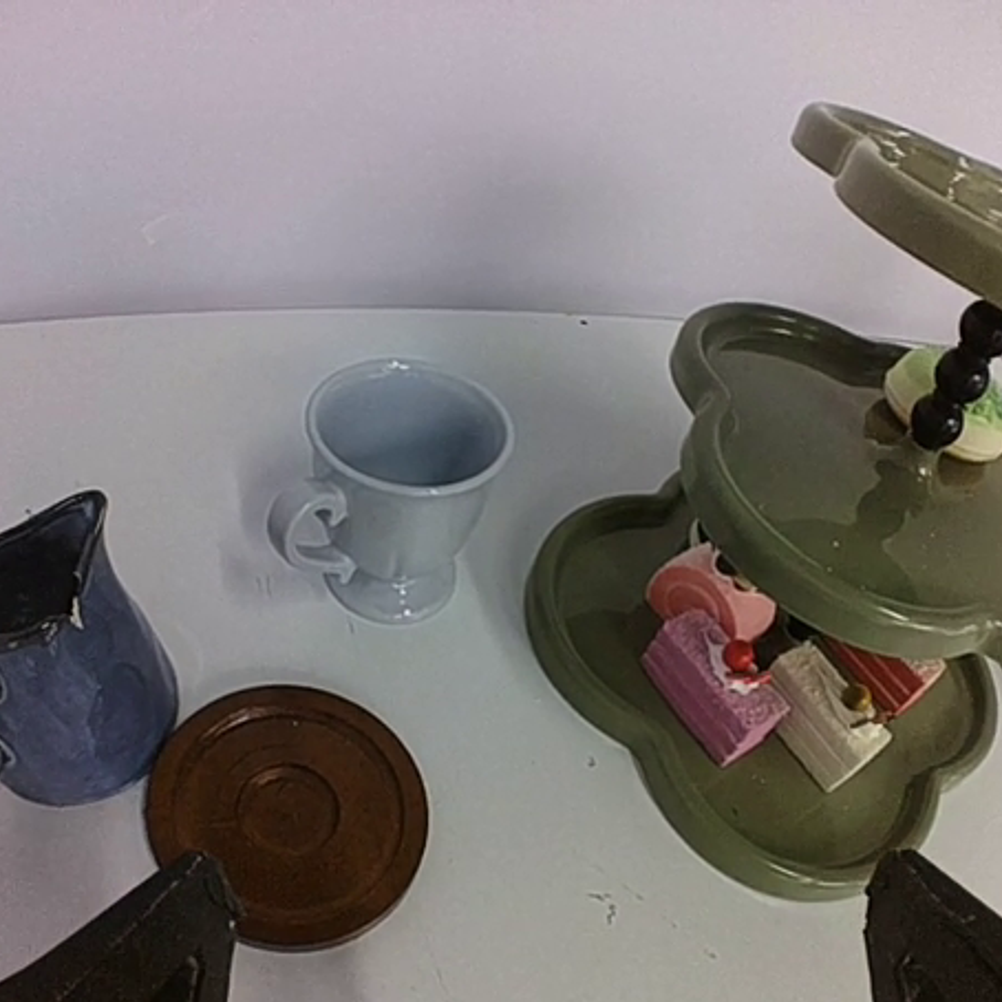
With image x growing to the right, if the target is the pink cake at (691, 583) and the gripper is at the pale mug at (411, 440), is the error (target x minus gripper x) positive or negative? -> positive
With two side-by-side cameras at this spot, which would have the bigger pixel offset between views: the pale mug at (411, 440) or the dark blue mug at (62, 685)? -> the dark blue mug
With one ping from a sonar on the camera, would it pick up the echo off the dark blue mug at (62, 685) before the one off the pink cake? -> yes
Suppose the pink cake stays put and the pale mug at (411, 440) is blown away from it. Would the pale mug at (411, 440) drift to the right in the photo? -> no
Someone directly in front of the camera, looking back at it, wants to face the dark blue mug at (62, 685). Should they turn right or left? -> right
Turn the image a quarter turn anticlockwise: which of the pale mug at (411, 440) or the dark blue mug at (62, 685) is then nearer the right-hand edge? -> the dark blue mug
